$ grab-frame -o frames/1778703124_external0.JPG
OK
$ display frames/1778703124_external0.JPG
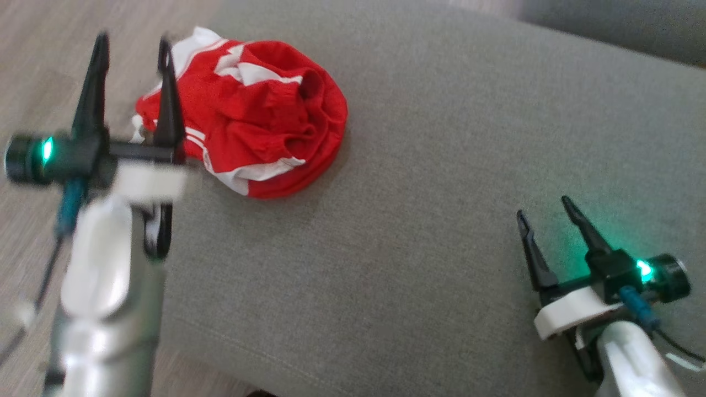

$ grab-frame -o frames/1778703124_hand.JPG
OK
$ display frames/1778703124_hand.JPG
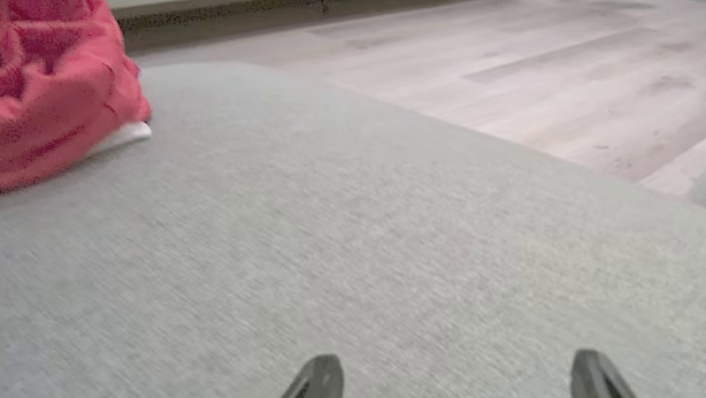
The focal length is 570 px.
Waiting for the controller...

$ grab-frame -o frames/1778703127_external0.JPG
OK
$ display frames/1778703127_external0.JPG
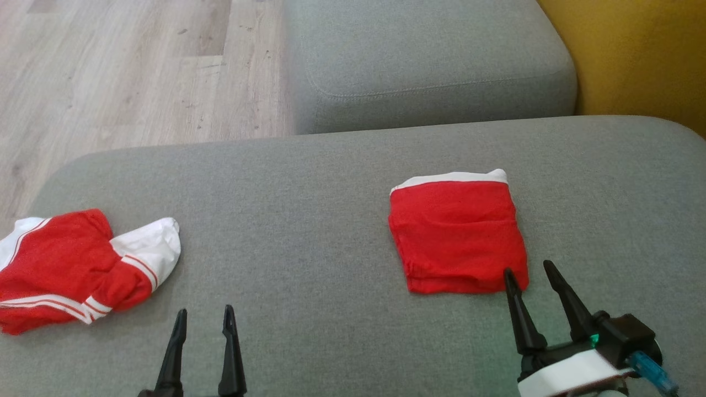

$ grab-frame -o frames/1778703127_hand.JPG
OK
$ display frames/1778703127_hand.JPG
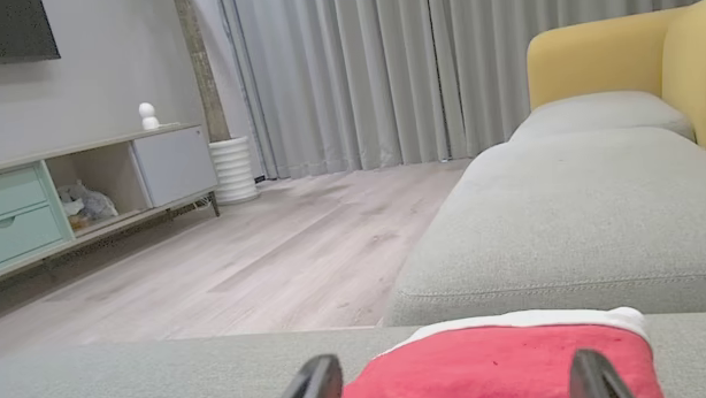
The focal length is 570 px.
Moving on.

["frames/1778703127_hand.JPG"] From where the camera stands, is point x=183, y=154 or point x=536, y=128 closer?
point x=536, y=128

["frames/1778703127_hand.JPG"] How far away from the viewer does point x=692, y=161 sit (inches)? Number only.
38.4

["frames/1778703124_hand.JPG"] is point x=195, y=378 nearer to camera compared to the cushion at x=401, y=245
Yes.

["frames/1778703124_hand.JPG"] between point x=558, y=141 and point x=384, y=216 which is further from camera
point x=558, y=141

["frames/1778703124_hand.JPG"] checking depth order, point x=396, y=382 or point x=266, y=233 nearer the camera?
point x=396, y=382

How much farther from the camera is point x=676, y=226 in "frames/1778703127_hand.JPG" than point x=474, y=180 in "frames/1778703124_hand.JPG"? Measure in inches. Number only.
14.8

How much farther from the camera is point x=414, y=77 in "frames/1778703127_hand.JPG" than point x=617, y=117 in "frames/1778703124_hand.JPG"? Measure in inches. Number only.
92.9

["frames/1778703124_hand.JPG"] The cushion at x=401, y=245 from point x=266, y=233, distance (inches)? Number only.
2.1

